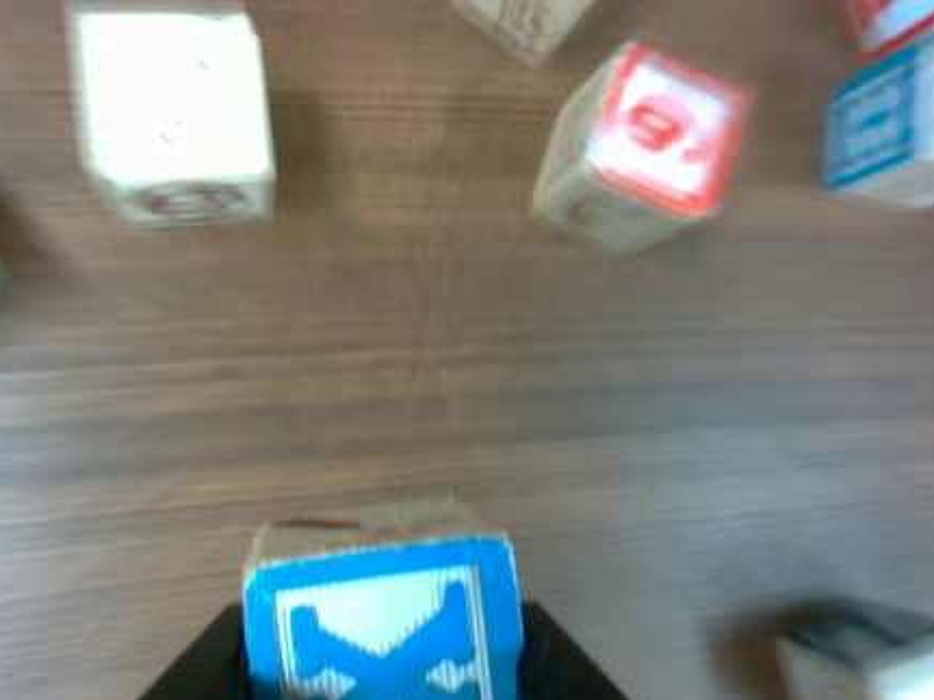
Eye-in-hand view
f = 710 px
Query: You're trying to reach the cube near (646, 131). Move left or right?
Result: right
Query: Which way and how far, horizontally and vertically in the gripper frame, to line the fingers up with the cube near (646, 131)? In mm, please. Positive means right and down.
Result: (50, -58)
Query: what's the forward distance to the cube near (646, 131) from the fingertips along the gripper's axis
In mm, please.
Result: 75
